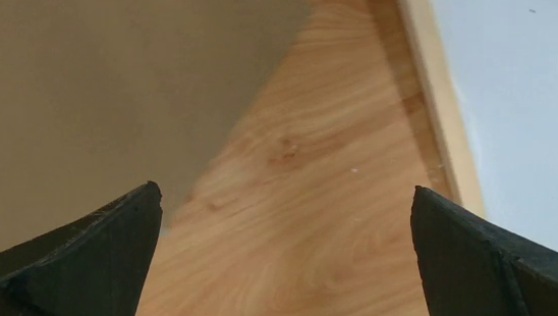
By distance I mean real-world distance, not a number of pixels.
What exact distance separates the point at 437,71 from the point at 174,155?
0.206 meters

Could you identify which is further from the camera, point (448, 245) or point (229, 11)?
point (229, 11)

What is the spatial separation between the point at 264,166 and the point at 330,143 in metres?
0.055

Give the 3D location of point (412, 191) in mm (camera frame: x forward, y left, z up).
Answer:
(351, -107, -26)

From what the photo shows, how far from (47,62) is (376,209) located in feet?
0.926

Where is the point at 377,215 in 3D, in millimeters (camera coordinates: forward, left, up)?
(354, -79, -46)

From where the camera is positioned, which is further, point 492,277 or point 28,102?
point 28,102

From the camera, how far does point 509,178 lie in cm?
33.0

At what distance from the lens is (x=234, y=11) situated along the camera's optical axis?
0.333 metres

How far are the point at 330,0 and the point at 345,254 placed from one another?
201mm

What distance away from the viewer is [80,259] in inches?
3.65

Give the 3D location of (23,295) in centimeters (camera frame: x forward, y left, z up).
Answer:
(7.3, 4.2, -2.2)

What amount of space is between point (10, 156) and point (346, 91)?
0.887 feet

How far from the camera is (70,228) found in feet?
0.343

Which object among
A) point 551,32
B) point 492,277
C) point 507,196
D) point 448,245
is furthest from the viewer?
point 507,196

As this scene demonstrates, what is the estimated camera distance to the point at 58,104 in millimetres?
345

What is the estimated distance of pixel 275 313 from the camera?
0.366 meters

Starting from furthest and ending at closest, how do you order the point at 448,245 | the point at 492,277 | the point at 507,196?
the point at 507,196
the point at 448,245
the point at 492,277

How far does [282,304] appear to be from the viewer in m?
0.365

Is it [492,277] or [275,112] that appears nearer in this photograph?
[492,277]

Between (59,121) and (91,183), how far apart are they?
0.054m

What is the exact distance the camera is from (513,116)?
320mm

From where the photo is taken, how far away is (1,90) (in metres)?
0.344
